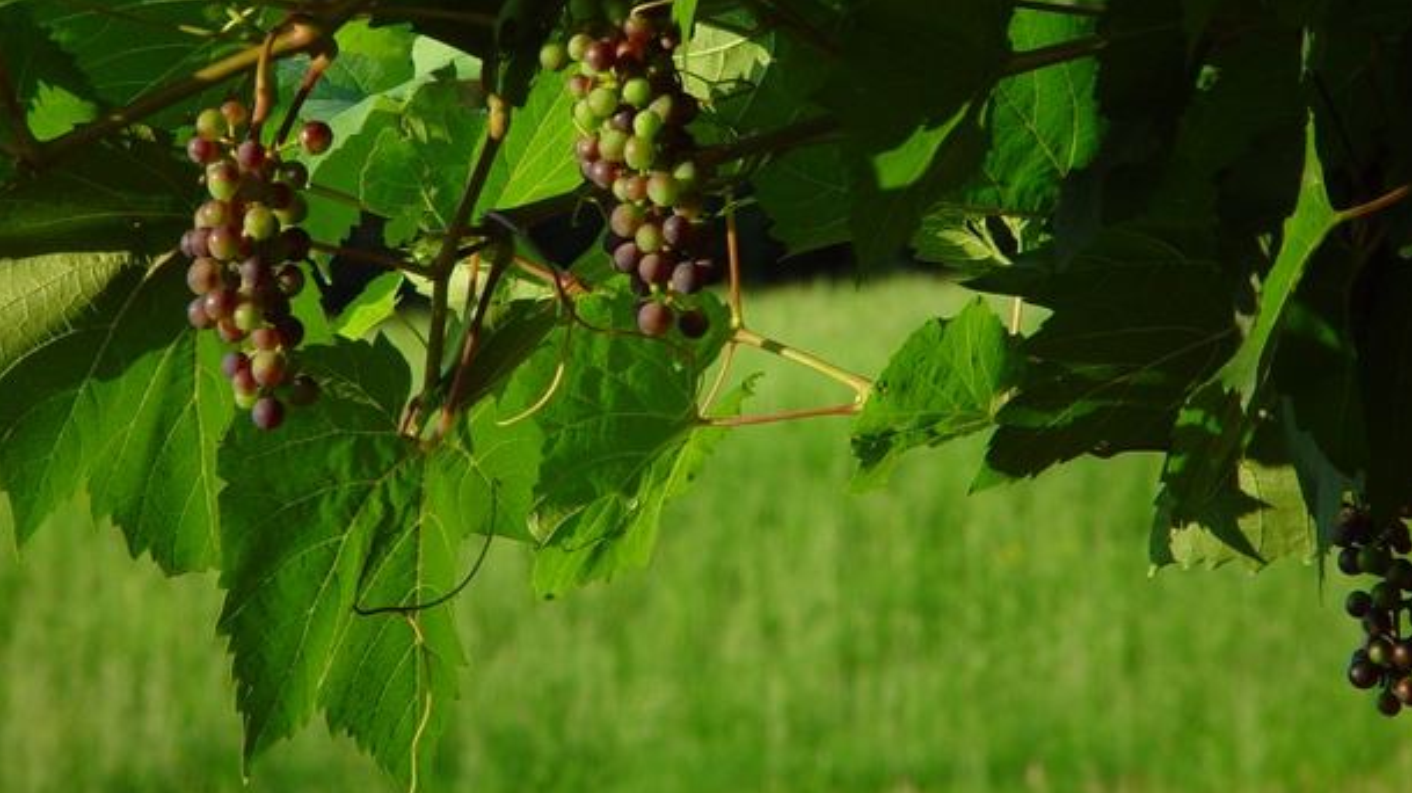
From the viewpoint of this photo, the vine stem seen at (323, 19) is 125 centimeters away.
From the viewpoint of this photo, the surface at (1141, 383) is 135 centimeters away.
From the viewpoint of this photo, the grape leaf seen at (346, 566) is 136 centimeters away.
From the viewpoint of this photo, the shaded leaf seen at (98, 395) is 137 centimeters away.
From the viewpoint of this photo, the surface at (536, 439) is 142 centimeters away.
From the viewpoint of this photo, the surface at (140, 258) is 135 centimeters away.
